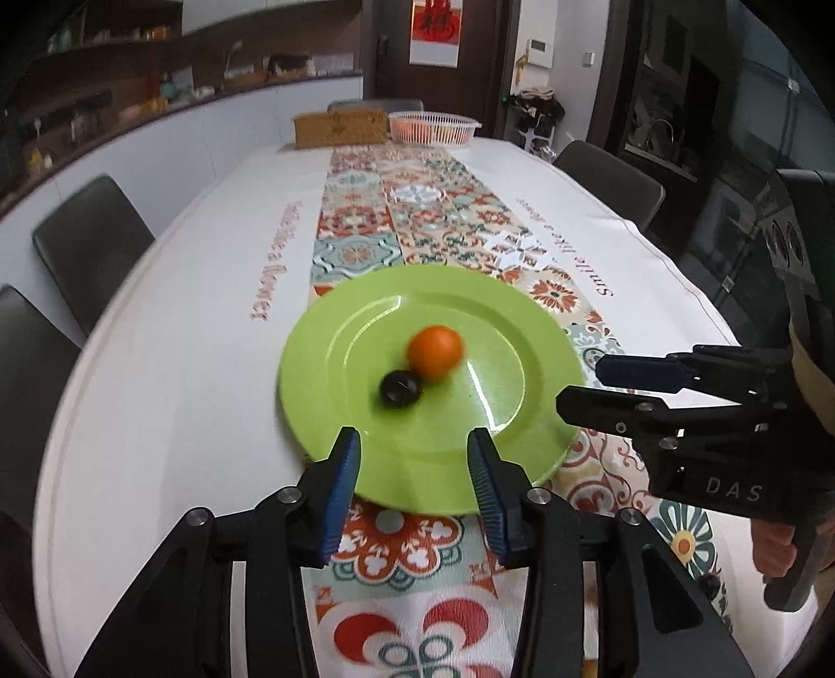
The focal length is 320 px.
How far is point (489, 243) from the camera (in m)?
0.371
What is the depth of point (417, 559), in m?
0.150
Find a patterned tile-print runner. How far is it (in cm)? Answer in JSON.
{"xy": [413, 596], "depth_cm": 13.5}
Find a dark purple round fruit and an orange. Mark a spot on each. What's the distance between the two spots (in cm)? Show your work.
Dark purple round fruit: at (401, 389), depth ≈ 19.2 cm
Orange: at (436, 349), depth ≈ 20.3 cm
Difference across the image ≈ 3.3 cm
Depth difference = 20.3 − 19.2 = 1.1 cm
Distance = √(difference across the image² + depth difference²) = √(3.3² + 1.1²) = 3.5 cm
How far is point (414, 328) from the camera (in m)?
0.256
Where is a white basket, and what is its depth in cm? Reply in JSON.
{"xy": [424, 128], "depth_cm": 69.4}
